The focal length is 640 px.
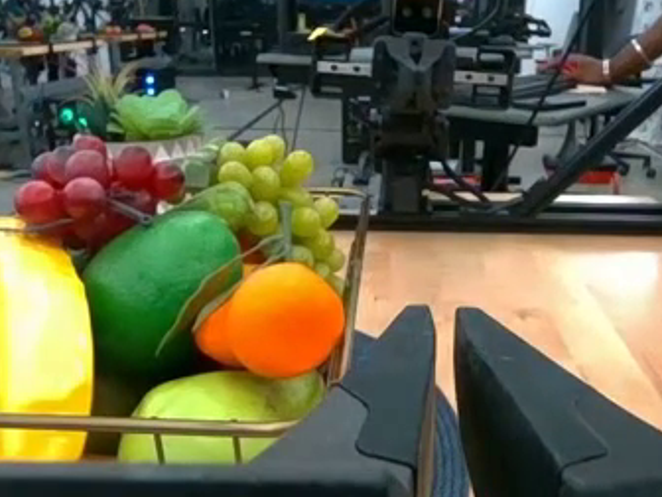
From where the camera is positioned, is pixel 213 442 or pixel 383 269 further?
pixel 383 269

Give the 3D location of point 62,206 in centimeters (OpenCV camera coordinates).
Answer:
(-11.8, -1.9, 29.1)

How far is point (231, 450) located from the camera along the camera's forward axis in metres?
0.226

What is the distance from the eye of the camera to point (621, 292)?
1.897 feet

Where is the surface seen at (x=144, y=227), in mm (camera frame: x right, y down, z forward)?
(-84, -10, 298)

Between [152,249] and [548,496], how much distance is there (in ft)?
0.819

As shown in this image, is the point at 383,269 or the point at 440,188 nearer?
the point at 383,269

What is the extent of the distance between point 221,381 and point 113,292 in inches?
2.78

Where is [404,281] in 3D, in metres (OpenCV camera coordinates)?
(0.073, 0.031, 0.619)

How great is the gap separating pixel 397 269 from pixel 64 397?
1.451 feet

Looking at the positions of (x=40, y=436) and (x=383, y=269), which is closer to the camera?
(x=40, y=436)

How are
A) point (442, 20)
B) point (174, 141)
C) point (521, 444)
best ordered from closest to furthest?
point (521, 444) → point (442, 20) → point (174, 141)

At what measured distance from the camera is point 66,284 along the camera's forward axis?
271 mm

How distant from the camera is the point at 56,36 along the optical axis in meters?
4.866

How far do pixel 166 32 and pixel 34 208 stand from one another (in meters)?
5.585

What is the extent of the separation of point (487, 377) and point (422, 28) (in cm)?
55.7

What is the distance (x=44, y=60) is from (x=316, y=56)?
4853mm

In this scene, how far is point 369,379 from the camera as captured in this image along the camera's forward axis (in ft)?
0.260

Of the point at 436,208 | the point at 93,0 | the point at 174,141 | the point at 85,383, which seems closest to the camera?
the point at 85,383

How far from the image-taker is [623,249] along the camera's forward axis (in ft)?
2.248

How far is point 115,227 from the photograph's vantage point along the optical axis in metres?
0.300

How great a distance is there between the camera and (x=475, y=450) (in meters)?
0.088

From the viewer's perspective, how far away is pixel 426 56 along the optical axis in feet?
1.805
